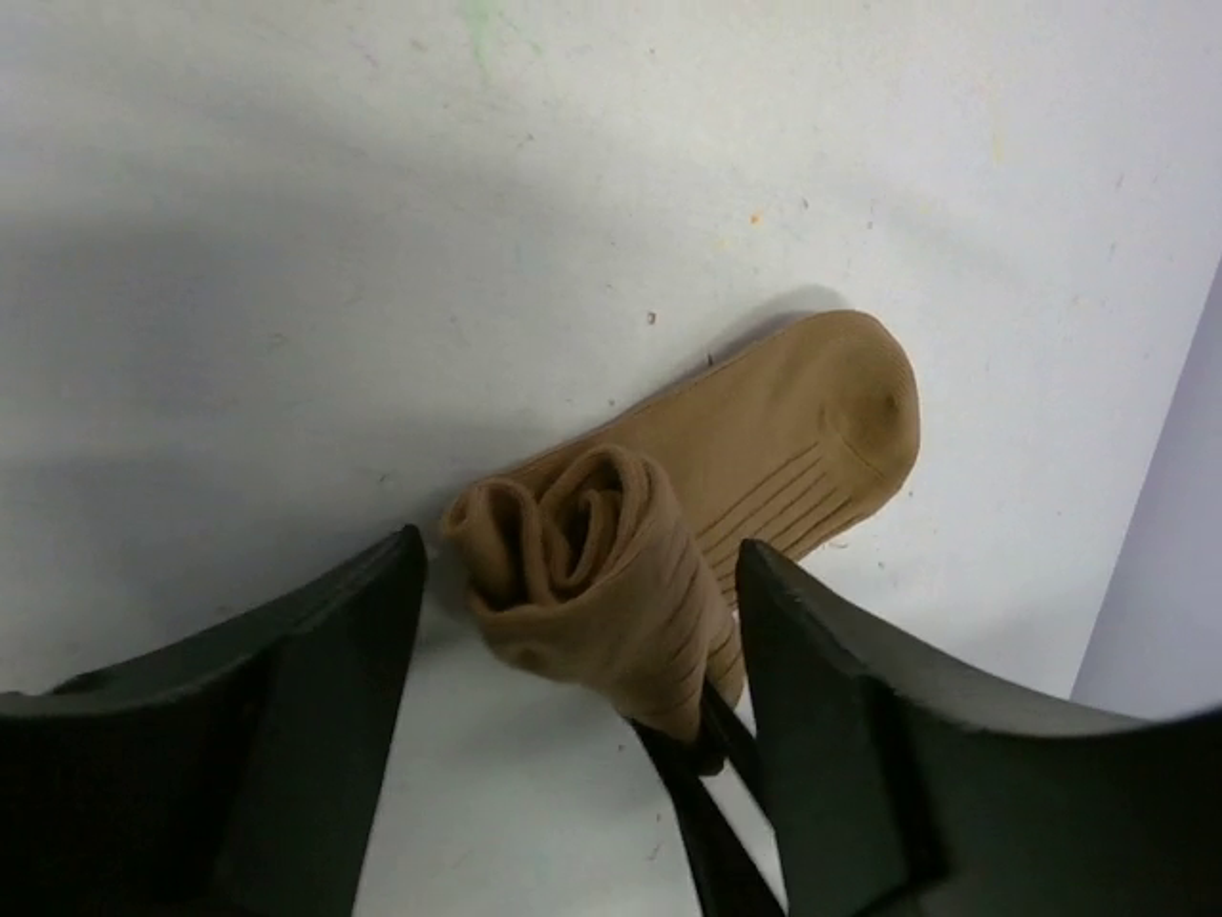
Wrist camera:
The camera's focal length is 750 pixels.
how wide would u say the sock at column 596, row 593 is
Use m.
0.050
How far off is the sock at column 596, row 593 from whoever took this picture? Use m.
0.146
